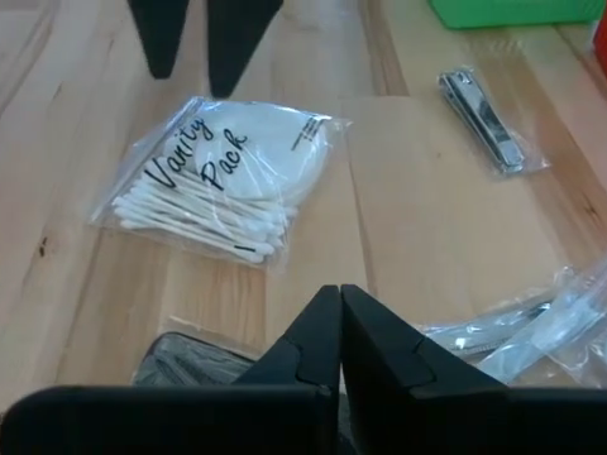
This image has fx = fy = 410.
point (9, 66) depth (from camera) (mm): 272
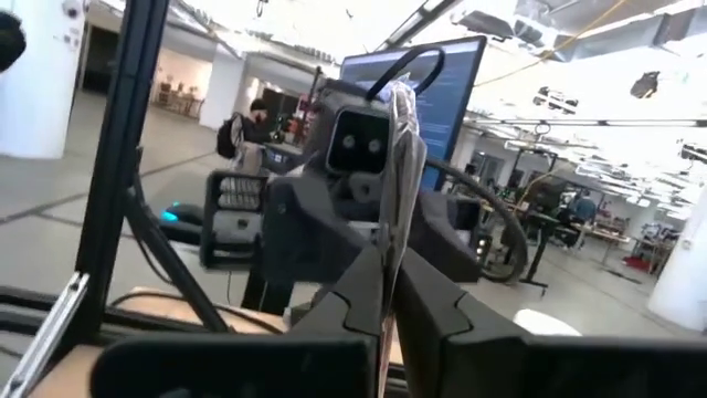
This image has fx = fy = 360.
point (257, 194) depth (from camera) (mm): 208
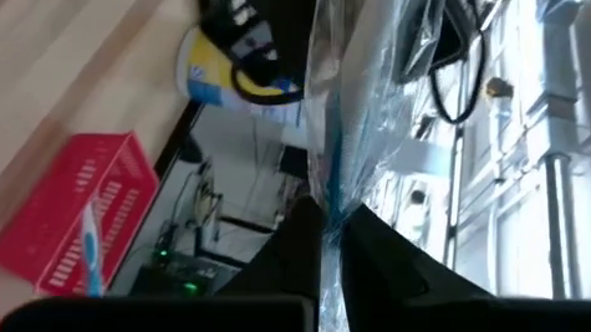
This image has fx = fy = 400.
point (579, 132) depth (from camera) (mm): 3419
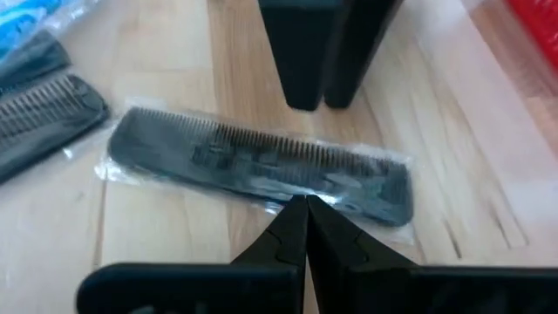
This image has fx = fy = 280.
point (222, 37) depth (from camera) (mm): 146
